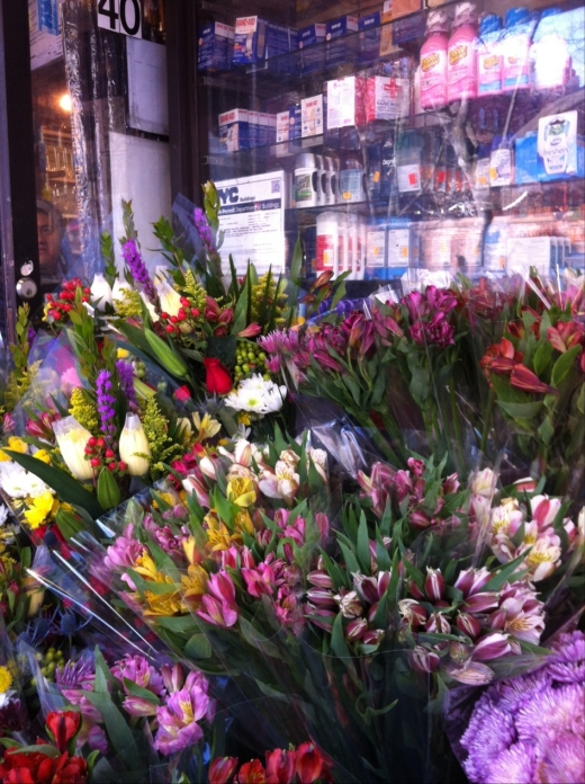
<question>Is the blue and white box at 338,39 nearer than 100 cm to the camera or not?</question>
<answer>No</answer>
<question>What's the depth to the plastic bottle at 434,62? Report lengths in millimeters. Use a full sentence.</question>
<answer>The plastic bottle at 434,62 is at a depth of 2074 mm.</answer>
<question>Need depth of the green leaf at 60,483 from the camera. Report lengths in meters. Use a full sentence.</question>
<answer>The green leaf at 60,483 lies at roughly 1.205 m from the camera.</answer>
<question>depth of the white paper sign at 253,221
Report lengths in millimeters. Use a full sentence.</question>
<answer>Relative to the camera, the white paper sign at 253,221 sits at a depth of 2353 mm.</answer>
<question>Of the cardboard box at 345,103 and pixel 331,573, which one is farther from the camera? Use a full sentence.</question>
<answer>Comparing the cardboard box at 345,103 and pixel 331,573, the more distant object is the cardboard box at 345,103.</answer>
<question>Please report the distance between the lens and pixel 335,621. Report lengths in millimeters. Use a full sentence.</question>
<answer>The z-distance from the camera to pixel 335,621 is 1019 mm.</answer>
